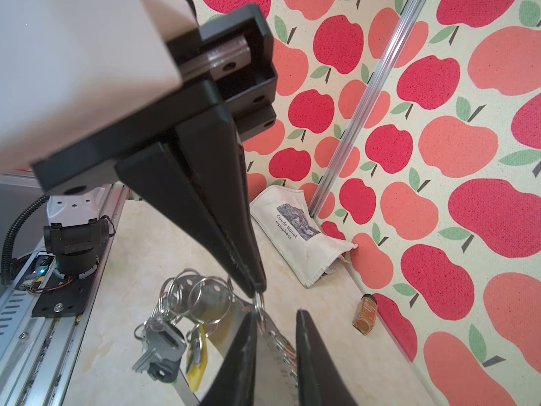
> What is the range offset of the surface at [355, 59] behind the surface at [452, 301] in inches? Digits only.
7.2
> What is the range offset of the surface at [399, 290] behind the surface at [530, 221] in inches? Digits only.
8.8
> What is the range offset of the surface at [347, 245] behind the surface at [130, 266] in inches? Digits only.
9.8
